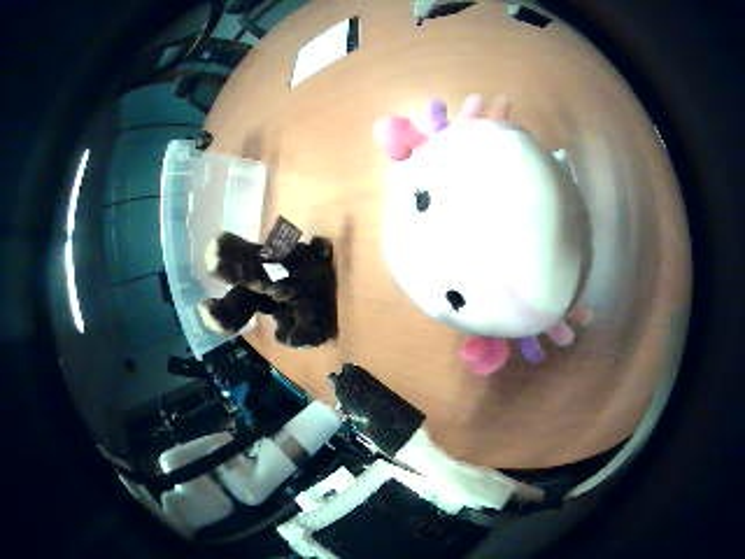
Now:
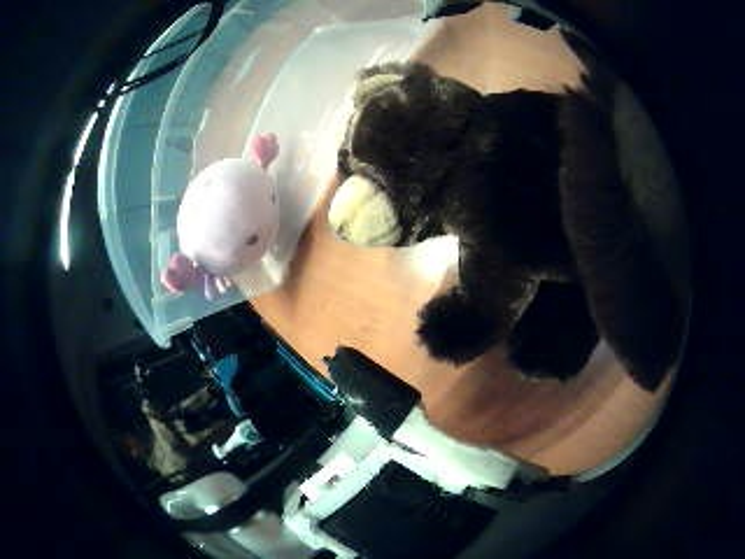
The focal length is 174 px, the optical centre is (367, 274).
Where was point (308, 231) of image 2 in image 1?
hidden
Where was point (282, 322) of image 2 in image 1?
[261, 346]
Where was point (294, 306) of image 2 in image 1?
[262, 335]
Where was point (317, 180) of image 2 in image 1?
hidden
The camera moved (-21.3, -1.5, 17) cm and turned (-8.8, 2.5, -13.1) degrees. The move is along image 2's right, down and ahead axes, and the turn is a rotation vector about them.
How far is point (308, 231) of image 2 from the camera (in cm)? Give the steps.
Match in image 1: hidden, so can't triangulate
Depth by eye ≈ 18.5 cm
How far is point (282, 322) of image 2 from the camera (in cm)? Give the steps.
Match in image 1: (261, 346)
Lens distortion: too large to triangulate
Depth by eye ≈ 26.7 cm
